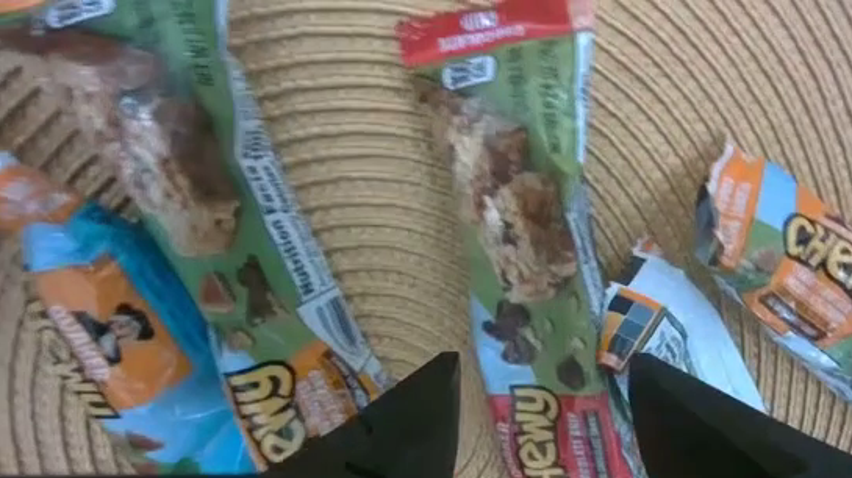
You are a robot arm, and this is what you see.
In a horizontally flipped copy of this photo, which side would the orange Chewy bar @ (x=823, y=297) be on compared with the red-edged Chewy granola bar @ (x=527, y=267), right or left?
left

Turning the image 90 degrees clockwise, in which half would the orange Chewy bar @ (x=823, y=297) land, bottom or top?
bottom

